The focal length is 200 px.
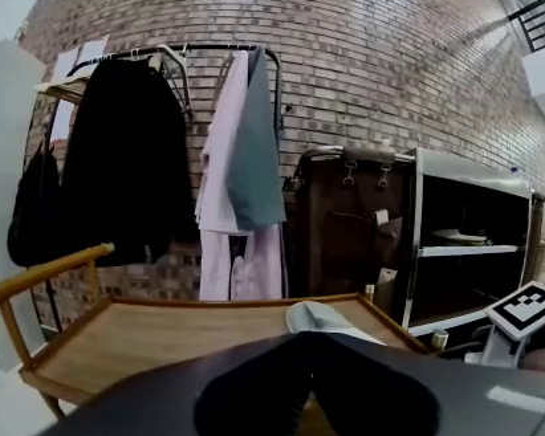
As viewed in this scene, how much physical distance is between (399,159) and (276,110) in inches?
17.95

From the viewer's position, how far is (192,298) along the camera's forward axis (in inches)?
36.77

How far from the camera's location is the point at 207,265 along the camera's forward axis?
59.0 centimetres

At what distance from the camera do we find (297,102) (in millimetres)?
909

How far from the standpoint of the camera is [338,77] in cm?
90.8

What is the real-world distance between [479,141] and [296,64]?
4.589ft

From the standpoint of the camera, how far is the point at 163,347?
28.9 cm

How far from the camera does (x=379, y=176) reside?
1.639ft

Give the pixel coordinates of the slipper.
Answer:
(321, 318)

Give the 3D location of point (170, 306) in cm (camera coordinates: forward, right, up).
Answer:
(41.9, -23.8, -19.5)

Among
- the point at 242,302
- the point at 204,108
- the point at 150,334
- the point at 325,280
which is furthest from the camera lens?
the point at 204,108

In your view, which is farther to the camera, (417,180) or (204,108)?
(204,108)

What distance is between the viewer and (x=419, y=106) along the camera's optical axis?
3.055 ft

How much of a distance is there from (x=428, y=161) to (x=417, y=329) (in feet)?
1.905

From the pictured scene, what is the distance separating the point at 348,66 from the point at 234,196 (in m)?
1.021

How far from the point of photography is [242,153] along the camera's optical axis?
1.474ft

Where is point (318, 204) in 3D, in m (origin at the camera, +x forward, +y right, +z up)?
(0.543, 0.127, 0.038)

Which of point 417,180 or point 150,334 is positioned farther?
point 417,180
